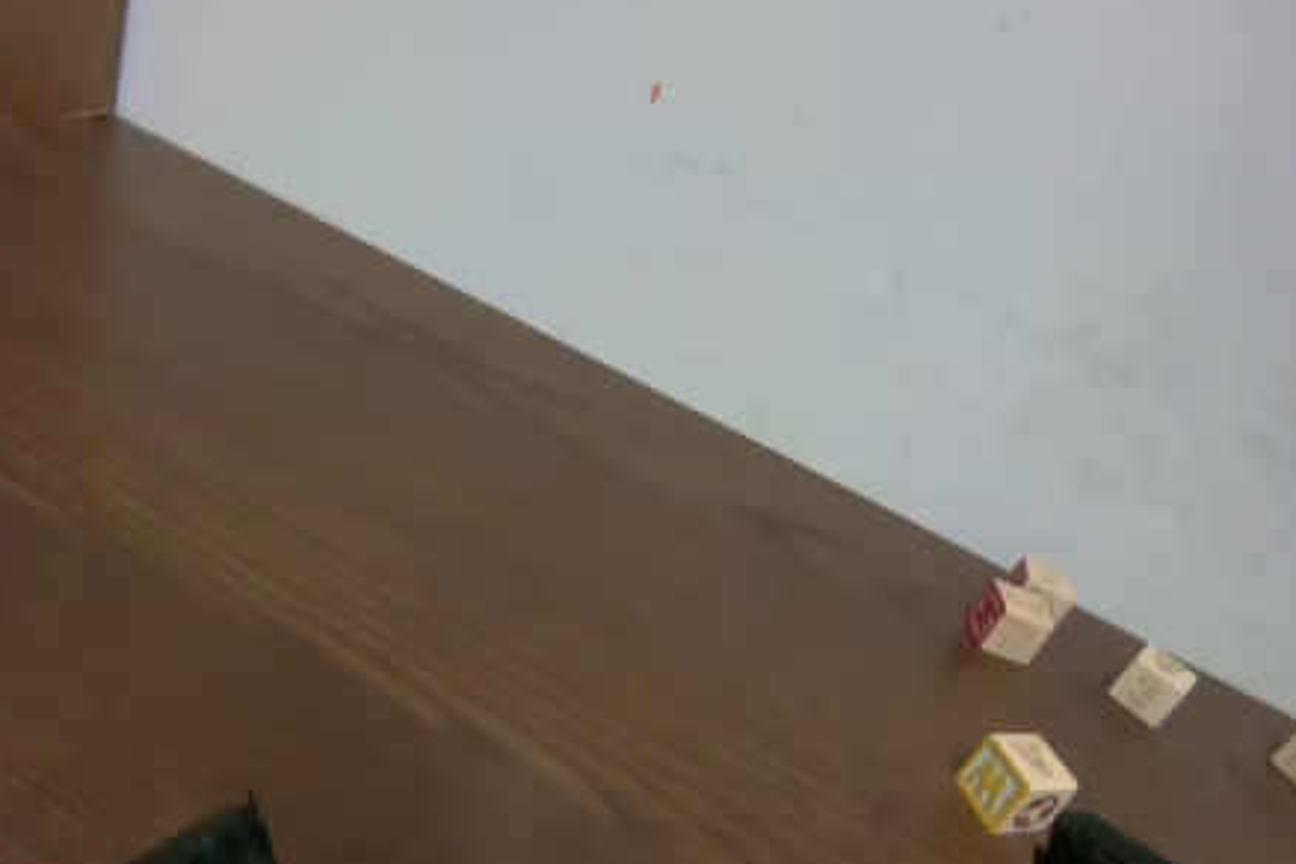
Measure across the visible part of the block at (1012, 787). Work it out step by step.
True size ≈ 4.0 cm
Opposite edges: (982, 818), (1049, 751)
Size in the image = √((1049 − 982)² + (818 − 751)²) = 95 px
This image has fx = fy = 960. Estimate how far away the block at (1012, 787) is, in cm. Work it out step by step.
Distance from the camera = focal length × true size ÷ size in the image = 960 × 4.0 ÷ 95 = 40.4 cm
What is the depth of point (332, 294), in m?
0.578
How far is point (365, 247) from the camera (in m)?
0.653
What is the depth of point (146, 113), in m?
0.668
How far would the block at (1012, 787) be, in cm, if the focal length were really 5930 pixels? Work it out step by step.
Distance from the camera = focal length × true size ÷ size in the image = 5930 × 4.0 ÷ 95 = 249.7 cm
